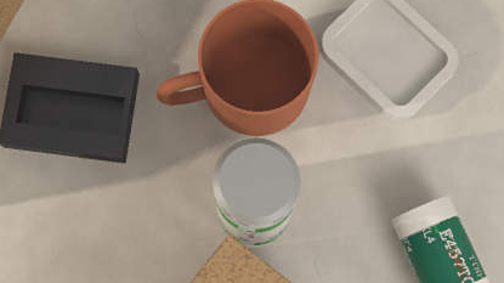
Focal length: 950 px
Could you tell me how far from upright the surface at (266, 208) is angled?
About 89 degrees
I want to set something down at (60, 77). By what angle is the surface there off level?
About 0 degrees
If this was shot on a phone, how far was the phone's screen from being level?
About 12 degrees
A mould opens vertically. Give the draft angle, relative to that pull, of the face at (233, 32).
About 2 degrees
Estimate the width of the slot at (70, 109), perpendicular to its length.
About 0.03 m
